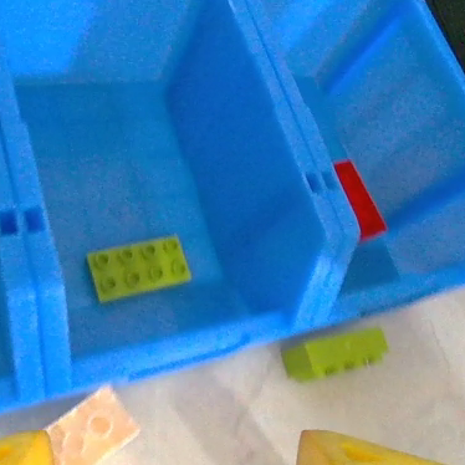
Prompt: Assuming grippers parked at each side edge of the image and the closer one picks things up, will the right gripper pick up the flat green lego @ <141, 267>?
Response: no

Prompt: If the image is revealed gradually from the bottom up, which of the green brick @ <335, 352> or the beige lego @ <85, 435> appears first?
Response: the beige lego

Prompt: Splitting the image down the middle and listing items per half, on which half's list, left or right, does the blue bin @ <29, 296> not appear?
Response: right

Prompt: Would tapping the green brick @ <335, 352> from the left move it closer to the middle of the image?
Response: no

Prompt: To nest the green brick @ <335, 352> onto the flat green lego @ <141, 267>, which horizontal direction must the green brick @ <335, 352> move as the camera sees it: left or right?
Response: left

